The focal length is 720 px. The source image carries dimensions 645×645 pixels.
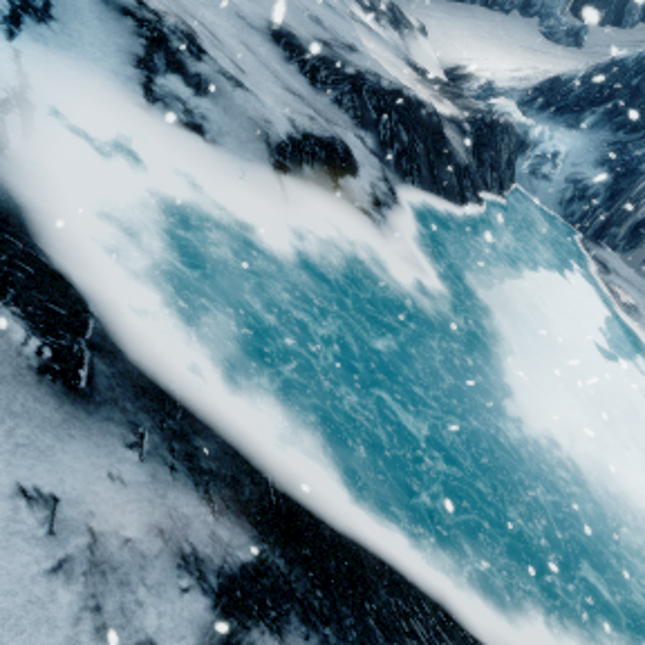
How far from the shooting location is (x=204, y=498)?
4118 mm

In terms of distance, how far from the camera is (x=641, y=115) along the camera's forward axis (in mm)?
26234

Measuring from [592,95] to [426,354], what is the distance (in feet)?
66.8

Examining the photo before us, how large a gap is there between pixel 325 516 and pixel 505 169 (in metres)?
16.7

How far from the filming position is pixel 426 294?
1026cm

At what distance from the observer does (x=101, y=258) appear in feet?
18.4

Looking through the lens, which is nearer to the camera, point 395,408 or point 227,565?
point 227,565

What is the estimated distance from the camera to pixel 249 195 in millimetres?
8338

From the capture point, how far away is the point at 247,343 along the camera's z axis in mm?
6498

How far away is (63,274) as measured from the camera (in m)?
4.93

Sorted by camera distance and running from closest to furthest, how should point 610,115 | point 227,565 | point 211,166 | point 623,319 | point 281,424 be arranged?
point 227,565 → point 281,424 → point 211,166 → point 623,319 → point 610,115

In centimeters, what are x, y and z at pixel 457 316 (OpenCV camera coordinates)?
(191, -7, 1070)

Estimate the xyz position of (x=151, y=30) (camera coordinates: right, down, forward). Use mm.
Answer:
(-2175, -3649, 8832)

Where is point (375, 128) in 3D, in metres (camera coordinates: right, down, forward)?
(0.88, -3.49, 13.20)

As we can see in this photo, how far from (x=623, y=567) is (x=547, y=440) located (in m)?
1.89

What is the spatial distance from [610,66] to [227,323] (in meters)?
24.2

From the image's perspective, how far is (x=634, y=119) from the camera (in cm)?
2617

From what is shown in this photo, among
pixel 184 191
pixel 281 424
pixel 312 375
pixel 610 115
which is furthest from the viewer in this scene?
pixel 610 115

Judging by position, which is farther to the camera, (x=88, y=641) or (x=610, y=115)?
(x=610, y=115)

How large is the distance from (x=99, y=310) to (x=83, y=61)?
12.9ft

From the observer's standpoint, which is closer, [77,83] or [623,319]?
[77,83]

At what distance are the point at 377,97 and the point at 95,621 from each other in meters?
12.2

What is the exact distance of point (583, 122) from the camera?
2559 cm
